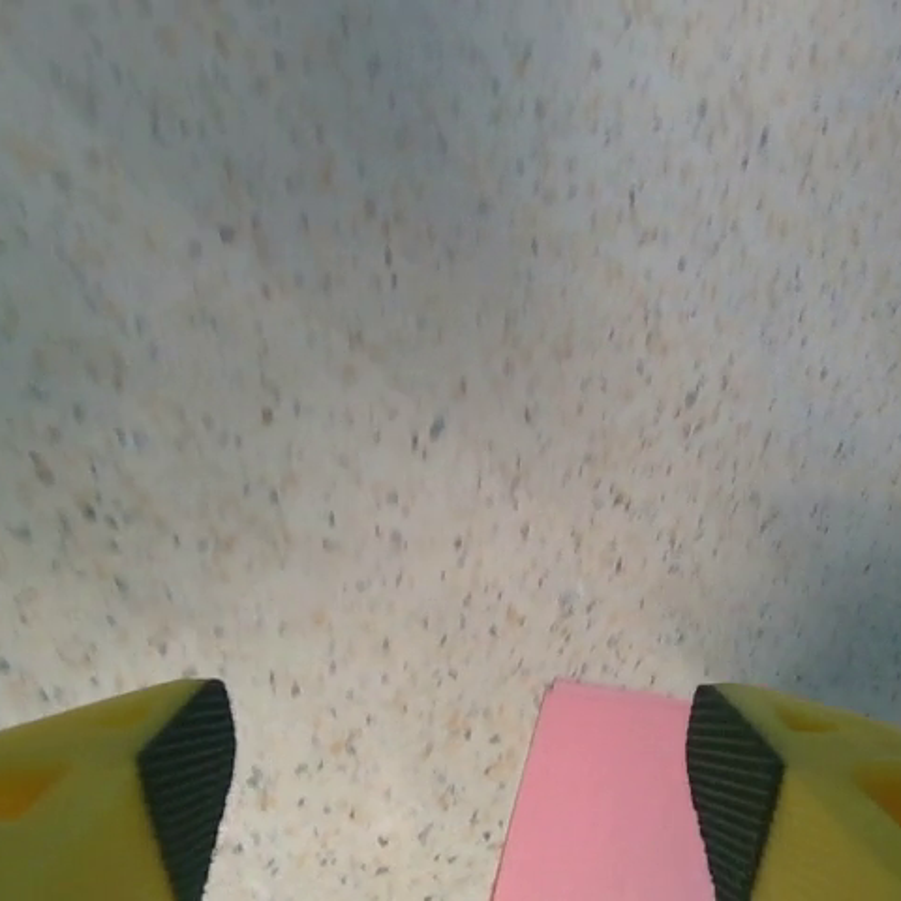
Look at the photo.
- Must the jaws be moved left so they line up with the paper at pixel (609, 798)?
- No
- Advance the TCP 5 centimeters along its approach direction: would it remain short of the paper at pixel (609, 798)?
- Yes
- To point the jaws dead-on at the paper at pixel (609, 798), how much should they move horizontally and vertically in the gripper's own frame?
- Right: 4.5 centimeters / down: 11.6 centimeters
